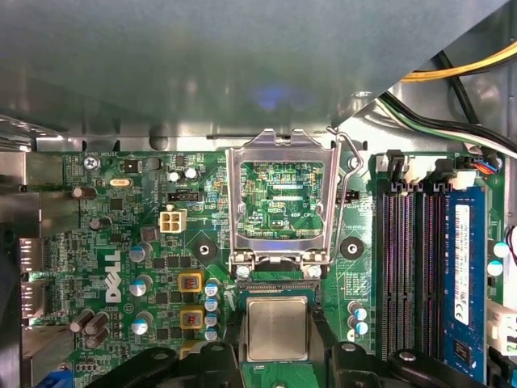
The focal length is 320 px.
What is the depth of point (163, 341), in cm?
16.5
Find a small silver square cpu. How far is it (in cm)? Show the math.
Pixel: (277, 337)
Endpoints: (276, 297), (276, 360)
Span in the image = 360 − 297 = 63 px
Actual span ≈ 3.3 cm
Depth = focal length × actual span / span in the image = 320 × 3.3 / 63 = 16.8 cm
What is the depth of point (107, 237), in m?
0.16
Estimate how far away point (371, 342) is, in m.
0.17
